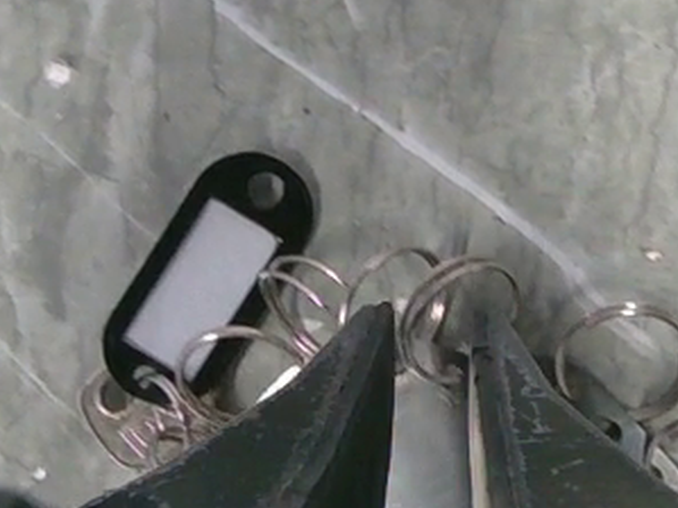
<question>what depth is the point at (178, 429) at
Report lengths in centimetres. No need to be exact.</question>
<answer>Around 18 centimetres.</answer>
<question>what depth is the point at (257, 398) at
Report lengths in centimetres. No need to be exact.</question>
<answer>Around 18 centimetres.</answer>
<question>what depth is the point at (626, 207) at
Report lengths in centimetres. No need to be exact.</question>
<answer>Around 16 centimetres.</answer>
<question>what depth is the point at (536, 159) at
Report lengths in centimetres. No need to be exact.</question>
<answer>Around 17 centimetres.</answer>
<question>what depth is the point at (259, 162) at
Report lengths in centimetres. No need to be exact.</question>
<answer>Around 18 centimetres.</answer>
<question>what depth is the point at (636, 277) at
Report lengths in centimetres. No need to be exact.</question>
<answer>Around 16 centimetres.</answer>
